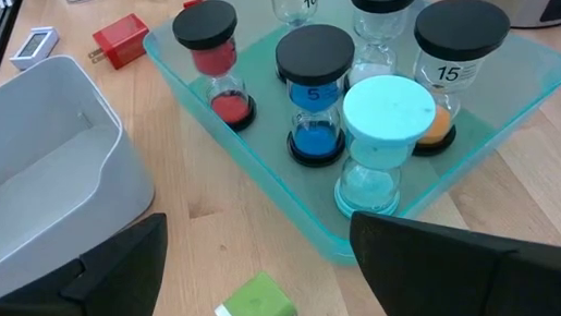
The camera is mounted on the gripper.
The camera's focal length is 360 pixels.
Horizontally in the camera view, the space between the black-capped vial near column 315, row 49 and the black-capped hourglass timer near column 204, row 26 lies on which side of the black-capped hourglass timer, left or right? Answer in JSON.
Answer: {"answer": "right"}
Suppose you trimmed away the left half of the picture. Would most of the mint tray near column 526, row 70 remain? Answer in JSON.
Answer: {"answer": "yes"}
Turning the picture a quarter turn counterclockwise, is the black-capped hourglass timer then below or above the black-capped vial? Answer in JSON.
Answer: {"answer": "below"}
